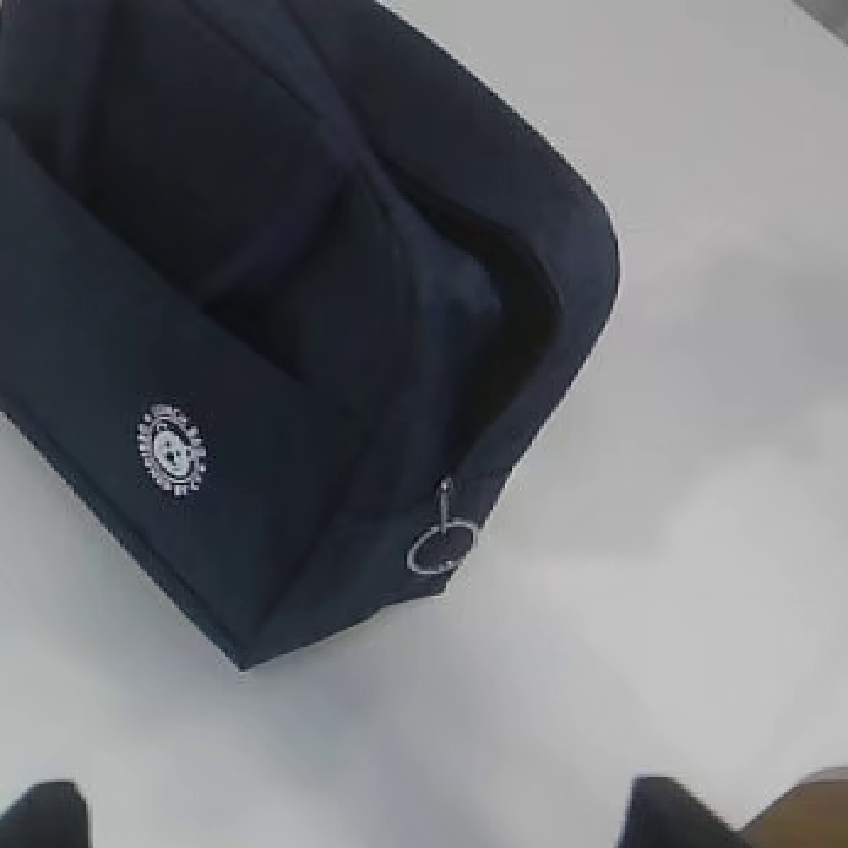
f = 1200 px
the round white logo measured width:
3.2 cm
